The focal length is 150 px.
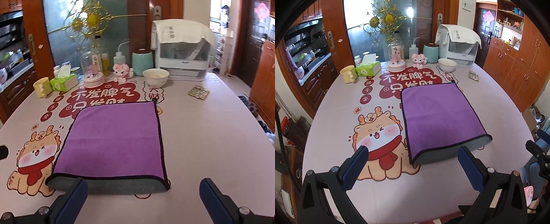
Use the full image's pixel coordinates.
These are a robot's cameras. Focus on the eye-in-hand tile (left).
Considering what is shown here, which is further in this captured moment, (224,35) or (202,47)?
(224,35)

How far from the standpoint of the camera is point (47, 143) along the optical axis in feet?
1.357

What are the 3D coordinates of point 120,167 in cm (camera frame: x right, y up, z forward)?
(-4.2, -13.0, 33.3)

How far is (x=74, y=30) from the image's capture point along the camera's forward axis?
74.1cm

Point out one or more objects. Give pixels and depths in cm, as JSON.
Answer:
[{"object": "white bowl", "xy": [156, 76], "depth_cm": 65.3}]

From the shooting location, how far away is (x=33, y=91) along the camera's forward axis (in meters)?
0.780

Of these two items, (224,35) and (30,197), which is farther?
(224,35)

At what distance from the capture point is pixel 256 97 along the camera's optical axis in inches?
67.09

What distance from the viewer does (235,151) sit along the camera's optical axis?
1.145 feet

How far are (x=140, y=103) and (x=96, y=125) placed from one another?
0.590 ft

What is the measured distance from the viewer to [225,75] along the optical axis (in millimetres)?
2755

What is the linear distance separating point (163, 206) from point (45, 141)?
0.410 m

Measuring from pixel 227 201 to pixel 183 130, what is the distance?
1.209 feet

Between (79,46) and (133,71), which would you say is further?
(79,46)

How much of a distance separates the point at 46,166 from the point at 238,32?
355.4 centimetres

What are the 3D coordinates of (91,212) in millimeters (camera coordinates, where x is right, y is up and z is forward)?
(-98, -202, 247)

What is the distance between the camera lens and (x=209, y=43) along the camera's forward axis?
546 mm

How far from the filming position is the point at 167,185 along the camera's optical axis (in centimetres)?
27.7
